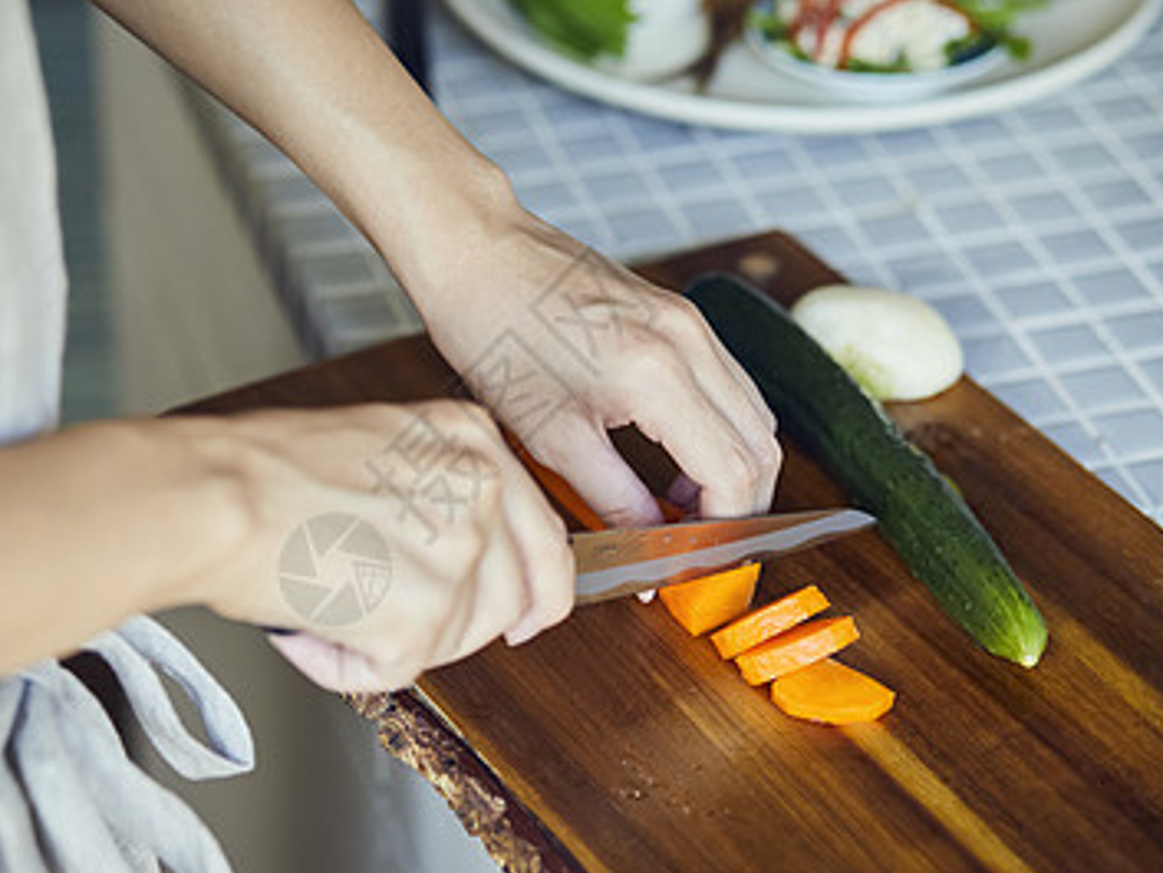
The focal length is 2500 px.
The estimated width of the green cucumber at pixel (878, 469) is 1.2 inches.
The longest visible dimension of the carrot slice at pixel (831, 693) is 1.7 inches.
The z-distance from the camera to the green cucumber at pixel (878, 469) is 37.7 inches.
